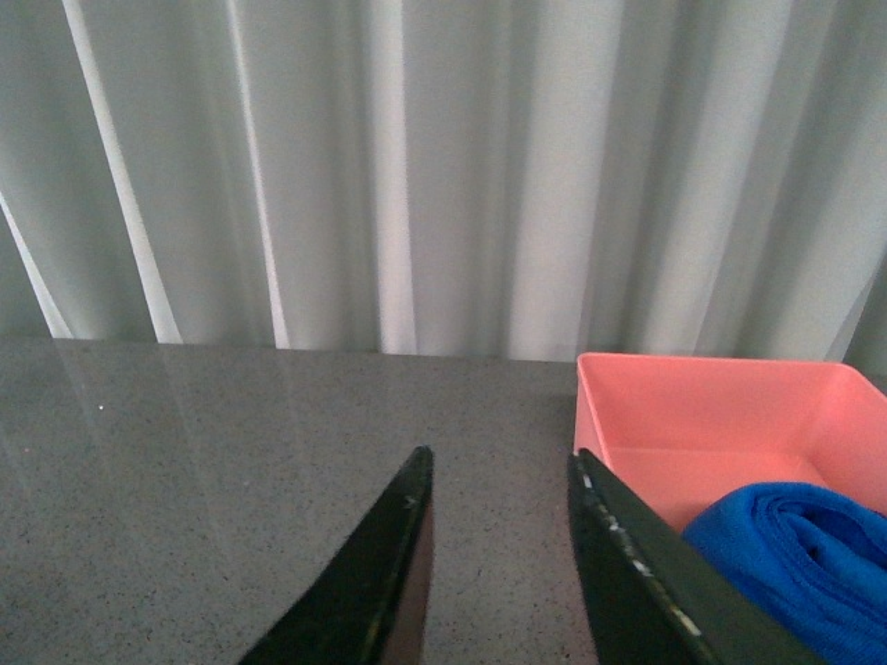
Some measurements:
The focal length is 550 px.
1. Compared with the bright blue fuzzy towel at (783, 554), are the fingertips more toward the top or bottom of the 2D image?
top
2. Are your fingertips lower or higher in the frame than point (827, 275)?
lower
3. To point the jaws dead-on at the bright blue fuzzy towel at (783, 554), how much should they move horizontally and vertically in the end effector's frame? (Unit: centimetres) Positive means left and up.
(-20.2, -21.6)
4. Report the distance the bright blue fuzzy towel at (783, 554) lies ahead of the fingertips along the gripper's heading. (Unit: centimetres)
15.2
